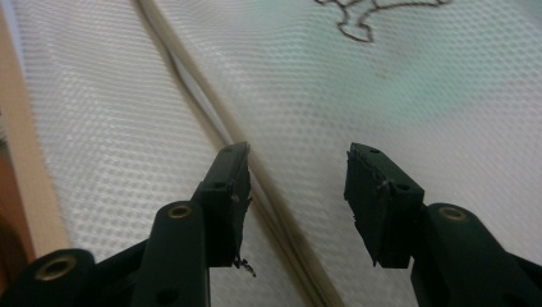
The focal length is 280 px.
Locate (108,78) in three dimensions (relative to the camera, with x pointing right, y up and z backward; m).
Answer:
(-0.094, 0.043, -0.160)

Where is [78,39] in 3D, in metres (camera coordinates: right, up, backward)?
(-0.120, 0.071, -0.173)

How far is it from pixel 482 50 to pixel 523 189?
0.075 metres

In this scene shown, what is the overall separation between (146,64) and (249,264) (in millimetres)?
128

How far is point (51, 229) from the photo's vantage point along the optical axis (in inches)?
5.56

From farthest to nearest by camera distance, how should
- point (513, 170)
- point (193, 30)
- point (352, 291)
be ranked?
point (193, 30), point (513, 170), point (352, 291)

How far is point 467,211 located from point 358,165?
3.3cm

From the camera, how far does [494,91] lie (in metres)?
0.145

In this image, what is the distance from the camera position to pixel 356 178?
0.094m

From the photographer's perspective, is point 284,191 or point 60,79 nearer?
point 284,191

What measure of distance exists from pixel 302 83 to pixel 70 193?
0.126 meters

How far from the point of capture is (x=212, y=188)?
73mm

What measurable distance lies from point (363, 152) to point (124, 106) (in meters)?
0.129

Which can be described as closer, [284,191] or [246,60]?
[284,191]

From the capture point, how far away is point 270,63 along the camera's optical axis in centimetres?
15.2

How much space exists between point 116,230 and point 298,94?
10.6cm

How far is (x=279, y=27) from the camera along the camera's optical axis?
16.0cm

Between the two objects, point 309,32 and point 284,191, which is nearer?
point 284,191

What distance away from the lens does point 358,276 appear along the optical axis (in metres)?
0.118

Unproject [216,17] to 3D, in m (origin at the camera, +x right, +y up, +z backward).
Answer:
(-0.034, 0.087, -0.177)

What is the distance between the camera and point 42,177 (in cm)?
15.1

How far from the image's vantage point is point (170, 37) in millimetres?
169

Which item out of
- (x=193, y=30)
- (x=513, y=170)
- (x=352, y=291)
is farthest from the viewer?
(x=193, y=30)
